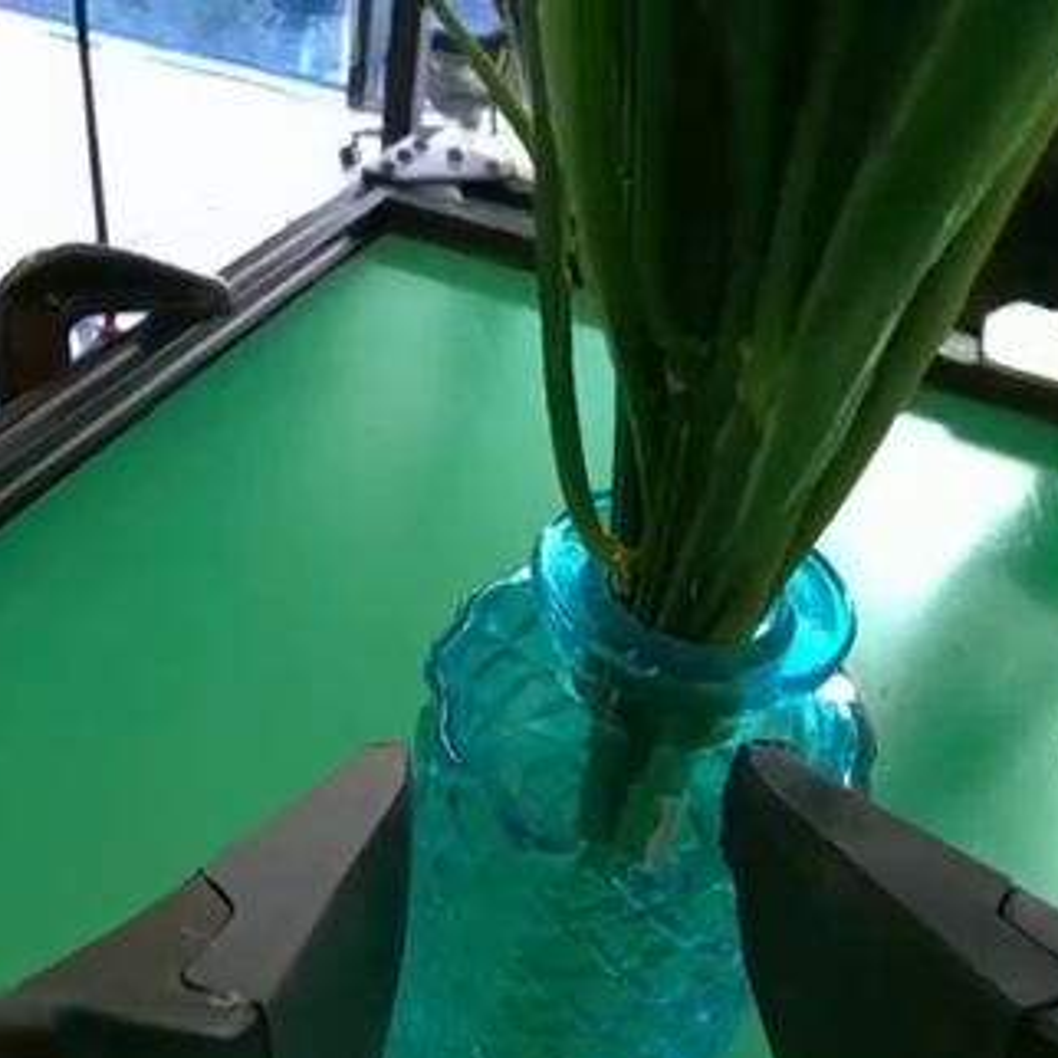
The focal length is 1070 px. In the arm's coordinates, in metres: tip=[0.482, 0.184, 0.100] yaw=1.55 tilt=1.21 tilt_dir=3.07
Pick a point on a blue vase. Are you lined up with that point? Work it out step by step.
Blue vase: at (619, 823)
Where the gripper would land if lowered straight down: (578, 787)
Error right in the picture ≈ 0.004 m
Error up in the picture ≈ -0.005 m
Picture right, in the arm's axes = (cos(yaw), sin(yaw)) = (cos(1.55), sin(1.55)) = (0.021, 1.000)
Picture up, in the arm's axes = (-sin(yaw), cos(yaw)) = (-1.000, 0.021)
Move = error right × picture right + error up × picture up = 0.004 × (0.021, 1.000) + (-0.005) × (-1.000, 0.021) = (0.005, 0.004) m
Target = tip + move = (0.482, 0.184) + (0.005, 0.004) = (0.487, 0.188) m
Distance to move = √(0.005² + 0.004²) = 0.006 m
Lined up (within 0.02 m)? 0.006 < 0.02, so yes
